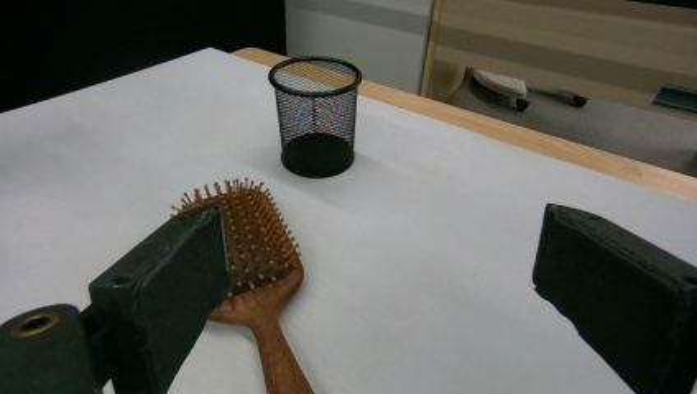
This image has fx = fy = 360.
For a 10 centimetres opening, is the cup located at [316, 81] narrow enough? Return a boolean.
true
